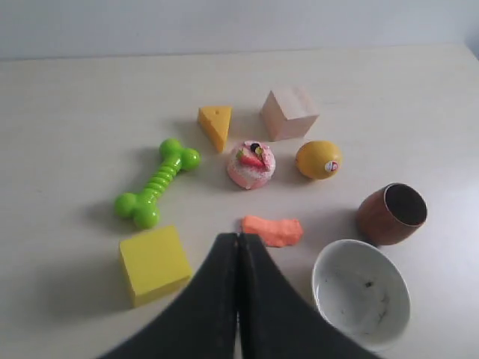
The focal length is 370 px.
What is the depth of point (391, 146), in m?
0.65
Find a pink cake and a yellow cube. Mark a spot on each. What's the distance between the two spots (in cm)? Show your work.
Pink cake: at (251, 164), depth ≈ 50.3 cm
Yellow cube: at (157, 268), depth ≈ 38.7 cm
Gap across the image ≈ 15.0 cm
Depth gap = 50.3 - 38.7 = 11.6 cm
Distance = sqrt(gap across the image^2 + depth gap^2) = sqrt(15.0^2 + 11.6^2) = 19.0 cm
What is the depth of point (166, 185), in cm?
48.6
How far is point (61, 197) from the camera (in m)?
0.47
